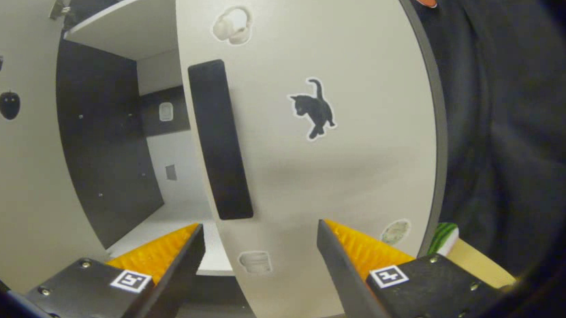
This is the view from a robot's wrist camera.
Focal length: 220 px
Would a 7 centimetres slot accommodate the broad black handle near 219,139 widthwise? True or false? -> True
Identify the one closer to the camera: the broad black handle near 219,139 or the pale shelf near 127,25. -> The broad black handle
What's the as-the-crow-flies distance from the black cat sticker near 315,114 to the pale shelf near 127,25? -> 36.3 centimetres
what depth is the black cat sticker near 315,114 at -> 19.3 centimetres
